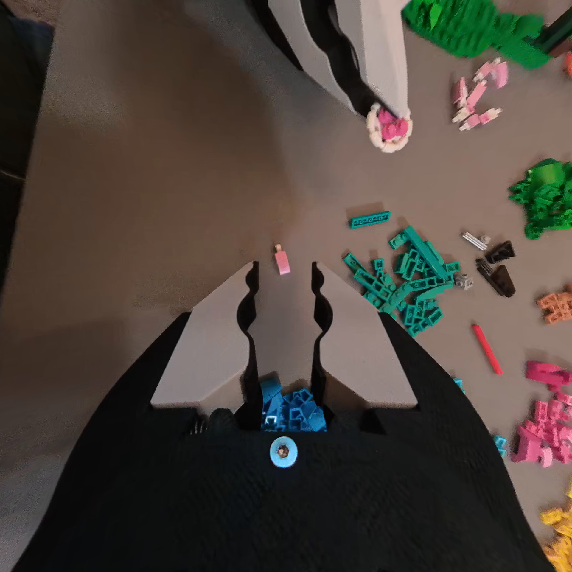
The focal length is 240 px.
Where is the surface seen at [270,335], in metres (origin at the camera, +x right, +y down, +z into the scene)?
(-0.011, 0.037, 0.179)

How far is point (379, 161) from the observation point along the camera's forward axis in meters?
0.193

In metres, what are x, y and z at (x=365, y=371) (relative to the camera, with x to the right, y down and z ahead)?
(0.024, 0.026, 0.071)

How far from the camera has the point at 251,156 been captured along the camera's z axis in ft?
0.586

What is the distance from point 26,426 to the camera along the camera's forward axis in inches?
6.07

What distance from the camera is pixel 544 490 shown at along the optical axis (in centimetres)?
21.1

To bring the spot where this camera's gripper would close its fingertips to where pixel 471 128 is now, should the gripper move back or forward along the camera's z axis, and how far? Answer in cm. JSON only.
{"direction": "forward", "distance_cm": 5.1}

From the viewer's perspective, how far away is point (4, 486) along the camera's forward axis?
0.498 feet

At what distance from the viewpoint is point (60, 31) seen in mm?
161

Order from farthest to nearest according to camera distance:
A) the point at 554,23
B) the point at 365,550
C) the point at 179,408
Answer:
the point at 554,23 → the point at 179,408 → the point at 365,550

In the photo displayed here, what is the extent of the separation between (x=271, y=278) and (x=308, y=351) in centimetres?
6.2

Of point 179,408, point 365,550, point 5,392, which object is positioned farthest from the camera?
point 5,392

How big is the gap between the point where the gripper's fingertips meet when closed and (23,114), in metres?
0.269

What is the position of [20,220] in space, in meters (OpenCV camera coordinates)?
(-0.173, -0.042, 0.156)

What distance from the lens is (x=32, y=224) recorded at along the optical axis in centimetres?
15.7

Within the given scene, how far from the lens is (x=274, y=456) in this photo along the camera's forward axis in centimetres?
5.1

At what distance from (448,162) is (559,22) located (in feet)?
0.420

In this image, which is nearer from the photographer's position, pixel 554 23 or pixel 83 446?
pixel 83 446

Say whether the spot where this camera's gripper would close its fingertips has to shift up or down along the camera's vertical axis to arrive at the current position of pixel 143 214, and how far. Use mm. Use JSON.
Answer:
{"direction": "up", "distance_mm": 37}

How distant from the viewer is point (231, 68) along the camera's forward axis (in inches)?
6.96

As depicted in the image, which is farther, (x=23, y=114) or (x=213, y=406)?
(x=23, y=114)

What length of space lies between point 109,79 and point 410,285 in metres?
0.264

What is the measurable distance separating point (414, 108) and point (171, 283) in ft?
0.779

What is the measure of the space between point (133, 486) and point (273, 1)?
0.728 ft

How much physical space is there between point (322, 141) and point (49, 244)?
20.5 centimetres

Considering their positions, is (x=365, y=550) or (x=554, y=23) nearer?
(x=365, y=550)

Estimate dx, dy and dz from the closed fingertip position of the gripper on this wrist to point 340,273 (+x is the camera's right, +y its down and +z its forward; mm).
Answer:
(43, 4, 34)
